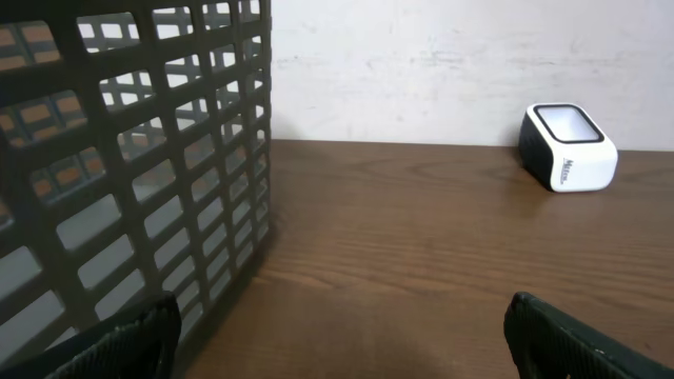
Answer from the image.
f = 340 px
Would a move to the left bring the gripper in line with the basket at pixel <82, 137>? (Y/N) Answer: Y
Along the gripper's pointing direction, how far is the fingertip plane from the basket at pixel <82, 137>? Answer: That'd be 5.5 cm.
